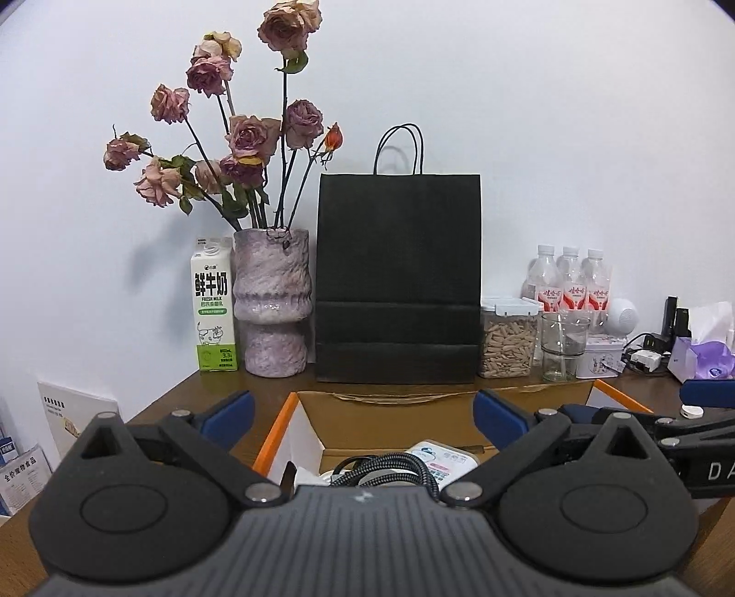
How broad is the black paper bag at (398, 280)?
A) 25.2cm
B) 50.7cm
A) 25.2cm
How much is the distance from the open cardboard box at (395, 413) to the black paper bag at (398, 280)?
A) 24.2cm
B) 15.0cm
A) 24.2cm
